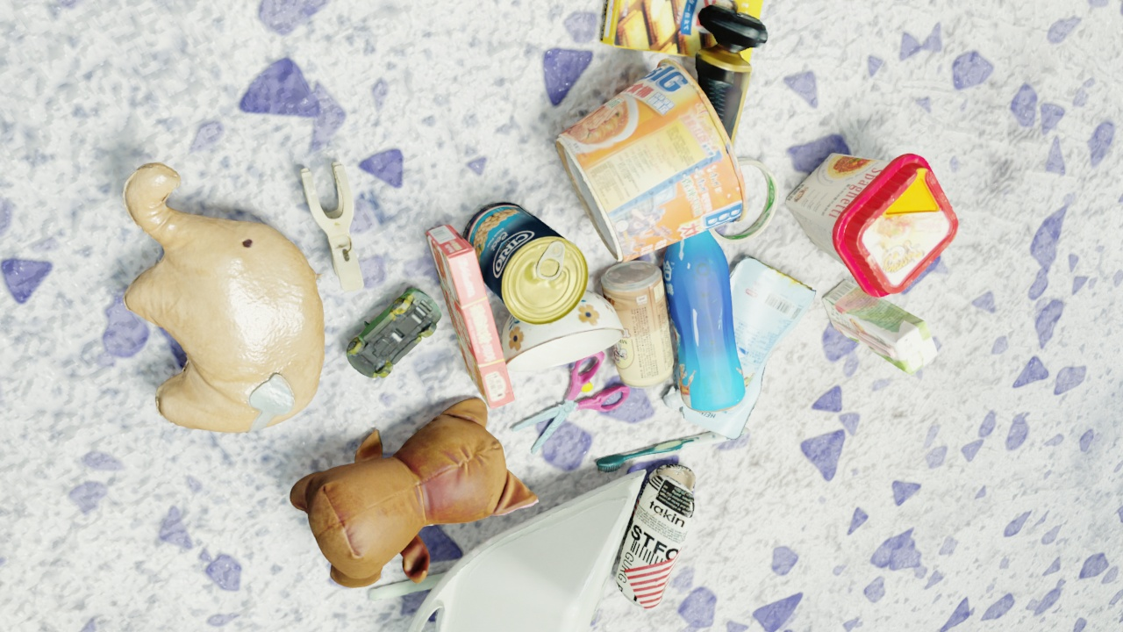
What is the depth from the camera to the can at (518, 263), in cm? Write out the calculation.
Edge pixels: (475, 213), (572, 310)
Real size parallel to the image plane ≈ 11.6 cm
Size in pixels = √((572 - 475)² + (310 - 213)²) = 137 px
Focal length ≈ 810 px
Distance from the camera = focal length · real size / size in pixels = 810 · 11.6 / 137 = 68.6 cm
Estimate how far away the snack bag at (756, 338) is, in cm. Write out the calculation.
Edge pixels: (779, 272), (697, 425)
Real size parallel to the image plane ≈ 18.6 cm
Size in pixels = √((779 - 697)² + (425 - 272)²) = 174 px
Distance from the camera = focal length · real size / size in pixels = 810 · 18.6 / 174 = 86.6 cm
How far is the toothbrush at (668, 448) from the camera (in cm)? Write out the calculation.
Edge pixels: (596, 467), (721, 435)
Real size parallel to the image plane ≈ 14.4 cm
Size in pixels = √((721 - 596)² + (467 - 435)²) = 129 px
Distance from the camera = focal length · real size / size in pixels = 810 · 14.4 / 129 = 90.4 cm
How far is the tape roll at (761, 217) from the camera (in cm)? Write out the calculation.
Edge pixels: (762, 162), (730, 243)
Real size parallel to the image plane ≈ 8.7 cm
Size in pixels = √((762 - 730)² + (243 - 162)²) = 87 px
Distance from the camera = focal length · real size / size in pixels = 810 · 8.7 / 87 = 81.0 cm
